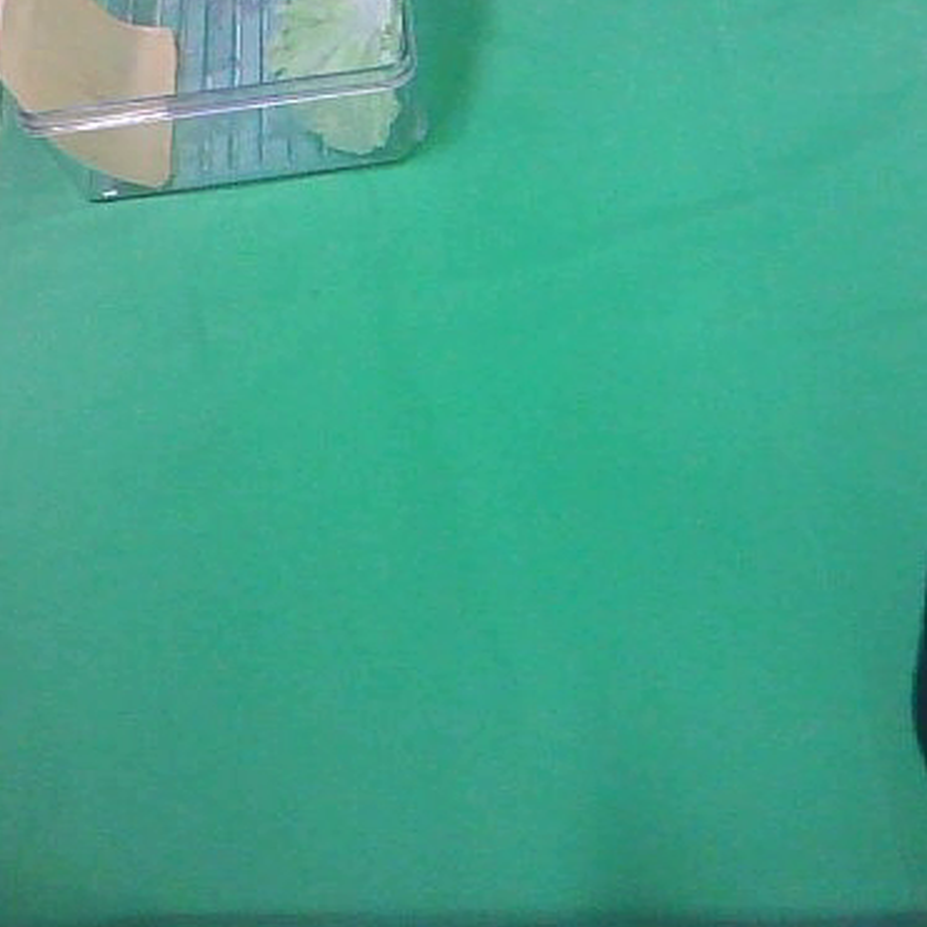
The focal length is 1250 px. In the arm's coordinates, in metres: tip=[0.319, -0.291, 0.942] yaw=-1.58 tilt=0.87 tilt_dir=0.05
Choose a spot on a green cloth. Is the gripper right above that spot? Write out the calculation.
Green cloth: pixel (426, 533)
Where the gripper would land: (452, 874)
Error right in the picture ≈ -0.006 m
Error up in the picture ≈ 0.090 m
Picture right, in the arm's axes = (cos(yaw), sin(yaw)) = (cos(-1.58), sin(-1.58)) = (-0.009, -1.000)
Picture up, in the arm's axes = (-sin(yaw), cos(yaw)) = (1.000, -0.009)
Move = error right * picture right + error up * picture up = -0.006 * (-0.009, -1.000) + 0.090 * (1.000, -0.009) = (0.090, 0.005) m
Target = tip + move = (0.319, -0.291) + (0.090, 0.005) = (0.409, -0.286) m
Length of the move = sqrt(0.090^2 + 0.005^2) = 0.090 m
Lined up (within 0.02 m)? 0.090 >= 0.02, so no
